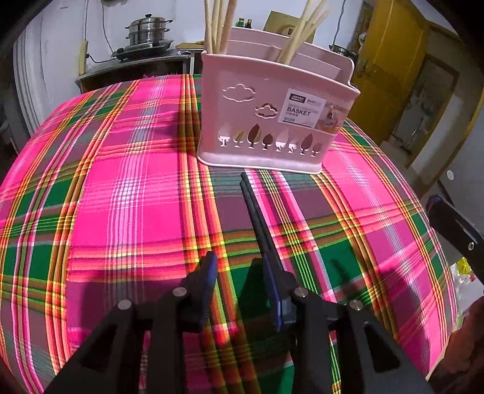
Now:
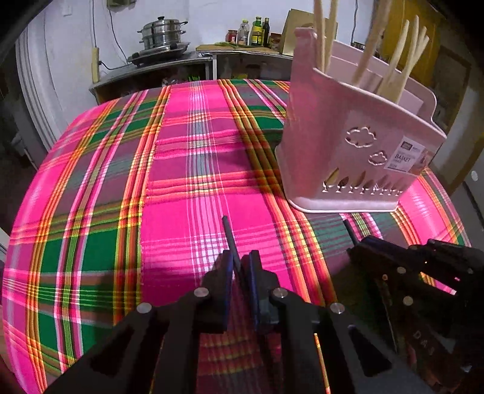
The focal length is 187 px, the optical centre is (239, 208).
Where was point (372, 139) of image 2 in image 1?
[252, 94]
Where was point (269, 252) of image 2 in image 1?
[167, 188]
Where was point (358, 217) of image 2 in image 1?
[266, 173]
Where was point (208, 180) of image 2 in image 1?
[141, 145]
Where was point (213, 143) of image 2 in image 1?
[155, 121]
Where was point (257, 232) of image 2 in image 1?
[164, 176]
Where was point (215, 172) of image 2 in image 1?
[149, 139]
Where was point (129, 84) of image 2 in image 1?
[111, 77]
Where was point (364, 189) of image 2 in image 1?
[265, 145]
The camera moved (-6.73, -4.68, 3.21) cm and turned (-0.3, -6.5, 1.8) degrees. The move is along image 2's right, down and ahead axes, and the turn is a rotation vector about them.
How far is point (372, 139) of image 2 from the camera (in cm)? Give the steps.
Match in image 1: (252, 94)
Lens distortion: too large to triangulate
Depth by eye ≈ 9.5 cm
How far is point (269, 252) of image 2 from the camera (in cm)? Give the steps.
Match in image 1: (167, 188)
Lens distortion: small
Corrected for the turn = (167, 188) rotated by (0.3, 6.5, -1.8) degrees = (190, 190)
Disparity in x = 190 − 269 = -79 px
Pixels from centre = 190 − 239 = -49 px
Depth = (focal length × move right − pixels from centre × move ahead) ÷ disparity = (187 × (-6.73) − (-49) × 3.21) ÷ (-79) = (-1258.51 − (-157.29)) ÷ (-79) = -1101.22 ÷ (-79) = 13.9 cm
